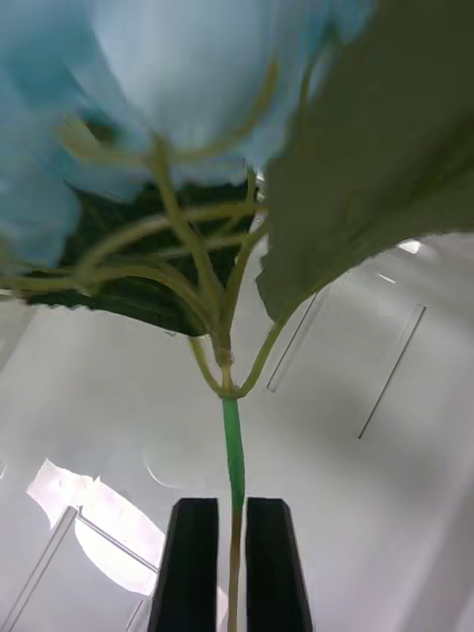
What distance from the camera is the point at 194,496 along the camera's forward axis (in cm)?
19.4

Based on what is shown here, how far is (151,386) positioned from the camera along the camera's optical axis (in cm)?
20.4

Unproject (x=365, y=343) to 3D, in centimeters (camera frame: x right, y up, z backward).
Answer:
(6.6, -1.4, -19.5)

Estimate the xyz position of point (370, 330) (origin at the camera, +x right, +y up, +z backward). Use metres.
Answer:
(0.069, -0.007, -0.195)

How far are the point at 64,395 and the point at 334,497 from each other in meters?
0.148

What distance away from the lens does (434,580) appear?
0.579 ft

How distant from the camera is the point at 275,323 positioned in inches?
7.99

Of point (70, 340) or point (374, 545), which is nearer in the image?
point (374, 545)

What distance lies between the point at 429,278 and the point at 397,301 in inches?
0.75

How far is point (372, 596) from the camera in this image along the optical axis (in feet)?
0.585

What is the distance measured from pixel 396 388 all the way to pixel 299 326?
56 millimetres

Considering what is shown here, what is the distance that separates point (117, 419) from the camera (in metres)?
0.203

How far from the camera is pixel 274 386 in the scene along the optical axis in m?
0.198

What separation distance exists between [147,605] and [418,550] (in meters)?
0.133

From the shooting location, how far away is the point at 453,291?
7.54 inches

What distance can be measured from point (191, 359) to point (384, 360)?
0.098 m

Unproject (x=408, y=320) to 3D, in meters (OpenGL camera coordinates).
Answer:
(0.087, -0.002, -0.193)

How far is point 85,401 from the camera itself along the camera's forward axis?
8.11 inches

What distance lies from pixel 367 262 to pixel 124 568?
0.198m
